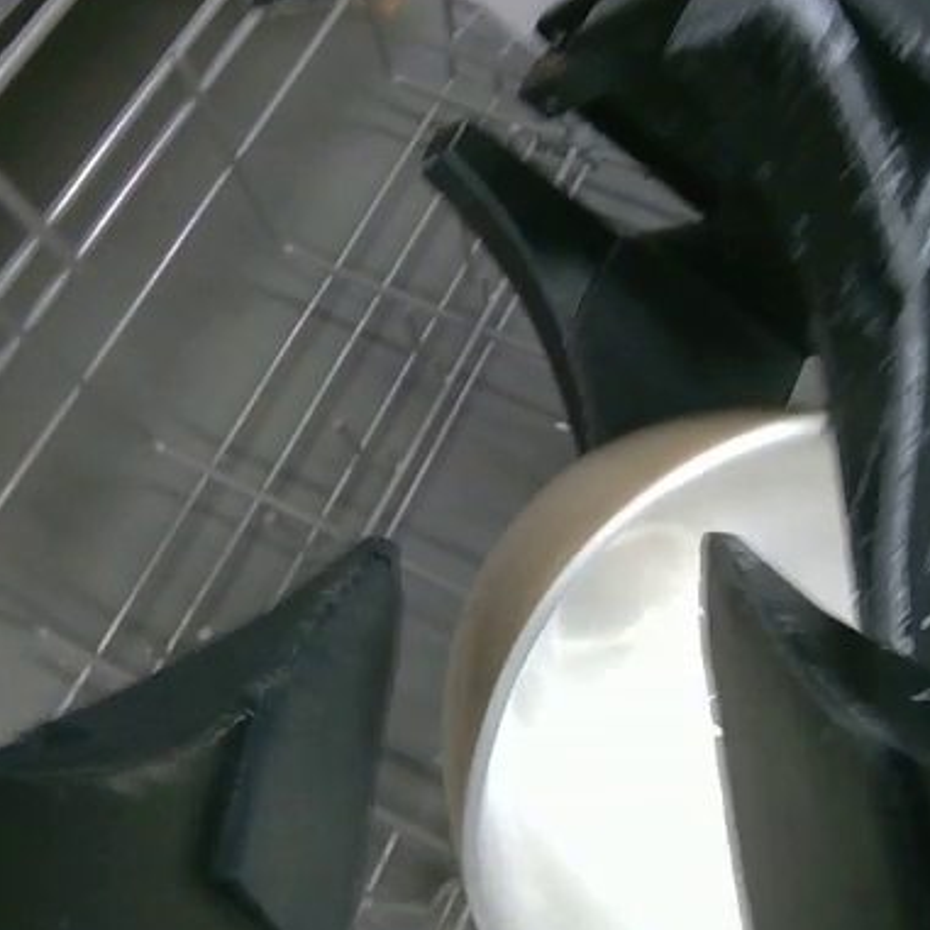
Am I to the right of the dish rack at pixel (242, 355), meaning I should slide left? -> Yes.
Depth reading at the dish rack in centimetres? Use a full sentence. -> Looking through the camera, the dish rack is about 46.1 centimetres away.
